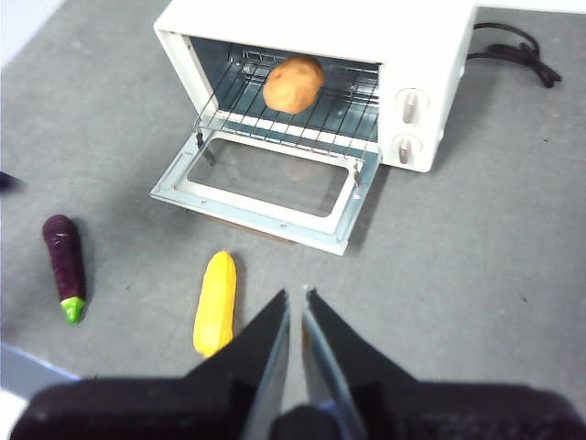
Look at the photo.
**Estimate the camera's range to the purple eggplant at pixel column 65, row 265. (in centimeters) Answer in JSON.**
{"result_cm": 56.6}

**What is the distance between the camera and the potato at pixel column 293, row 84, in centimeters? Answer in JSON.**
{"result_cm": 51.8}

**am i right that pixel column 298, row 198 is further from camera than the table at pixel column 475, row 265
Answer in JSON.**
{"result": true}

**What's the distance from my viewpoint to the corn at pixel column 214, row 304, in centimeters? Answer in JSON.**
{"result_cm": 49.9}

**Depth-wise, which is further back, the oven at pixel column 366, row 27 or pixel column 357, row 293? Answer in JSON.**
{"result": "pixel column 357, row 293"}

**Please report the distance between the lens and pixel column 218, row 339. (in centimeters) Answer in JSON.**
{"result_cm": 48.0}

